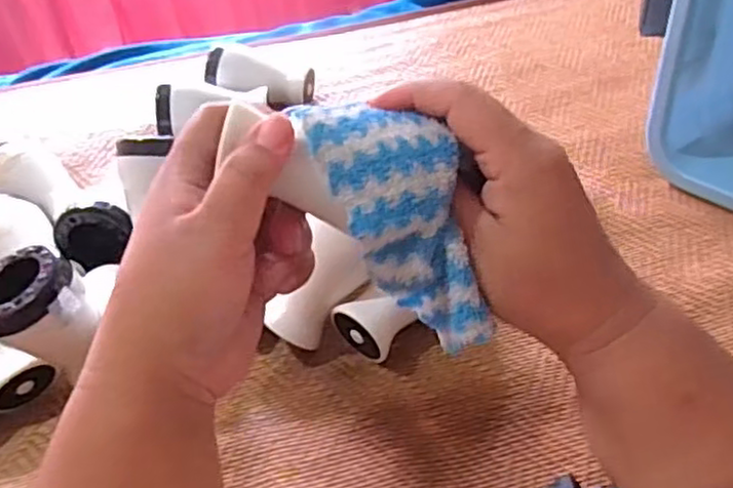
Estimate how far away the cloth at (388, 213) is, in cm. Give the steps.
Edges: (339, 105), (484, 342)
Actual size ~ 12.1 cm
Apparent size = sqrt((484 - 339)**2 + (342 - 105)**2) = 278 px
Focal length ~ 700 px
Depth = focal length * actual size / apparent size = 700 * 12.1 / 278 = 30.5 cm
